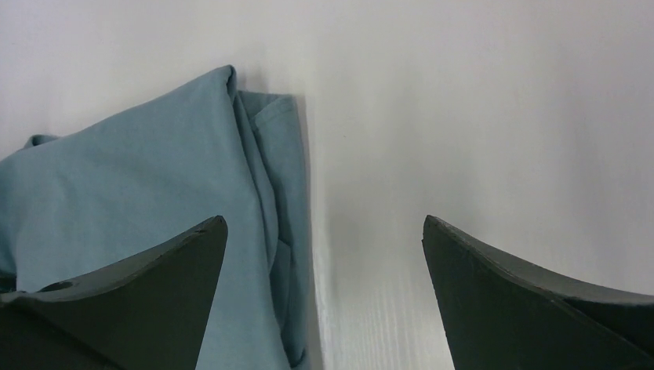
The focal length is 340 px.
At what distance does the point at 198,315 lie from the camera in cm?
11.8

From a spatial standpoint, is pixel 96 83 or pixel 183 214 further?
pixel 96 83

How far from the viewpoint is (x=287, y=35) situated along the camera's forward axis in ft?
0.827

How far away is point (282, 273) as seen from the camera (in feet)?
0.716

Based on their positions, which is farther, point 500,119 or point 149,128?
point 149,128

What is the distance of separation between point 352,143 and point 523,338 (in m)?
0.166

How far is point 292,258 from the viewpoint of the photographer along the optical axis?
8.66 inches

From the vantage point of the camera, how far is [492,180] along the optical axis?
0.200 meters

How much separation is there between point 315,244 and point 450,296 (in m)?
0.115

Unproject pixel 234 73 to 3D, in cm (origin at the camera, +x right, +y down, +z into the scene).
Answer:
(-6.7, -8.1, 24.7)

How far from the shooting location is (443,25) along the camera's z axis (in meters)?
0.223

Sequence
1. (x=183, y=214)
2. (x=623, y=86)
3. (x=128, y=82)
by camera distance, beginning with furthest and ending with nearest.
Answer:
(x=128, y=82), (x=183, y=214), (x=623, y=86)

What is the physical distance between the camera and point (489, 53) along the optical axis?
21.3 cm

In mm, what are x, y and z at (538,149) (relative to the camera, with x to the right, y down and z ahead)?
(123, -21, 197)

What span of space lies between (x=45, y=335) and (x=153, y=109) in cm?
24.8

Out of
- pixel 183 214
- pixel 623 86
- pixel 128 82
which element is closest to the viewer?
pixel 623 86

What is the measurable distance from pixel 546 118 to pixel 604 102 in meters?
0.031

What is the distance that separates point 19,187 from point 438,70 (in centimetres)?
35.1

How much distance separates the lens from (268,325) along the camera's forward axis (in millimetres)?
212

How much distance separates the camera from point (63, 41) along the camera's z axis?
0.313 m

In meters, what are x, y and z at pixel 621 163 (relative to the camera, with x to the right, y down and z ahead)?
(0.162, -0.012, 0.185)

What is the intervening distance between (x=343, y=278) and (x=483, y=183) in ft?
0.337

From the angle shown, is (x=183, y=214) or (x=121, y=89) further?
(x=121, y=89)
